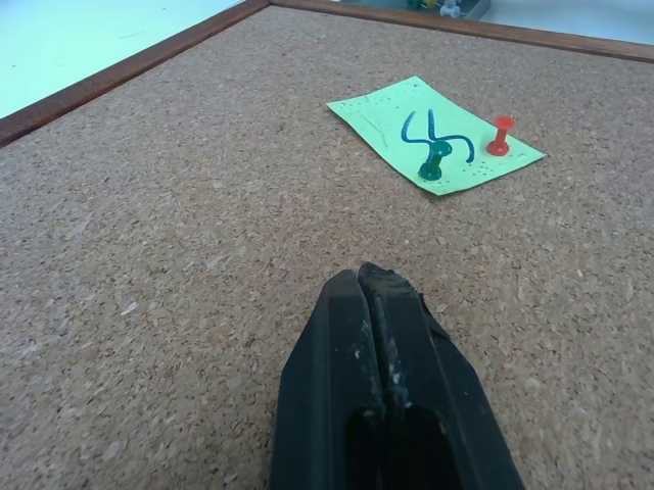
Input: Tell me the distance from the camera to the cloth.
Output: No cloth in view
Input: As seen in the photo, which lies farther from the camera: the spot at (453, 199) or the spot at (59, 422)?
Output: The spot at (453, 199)
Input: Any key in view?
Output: No
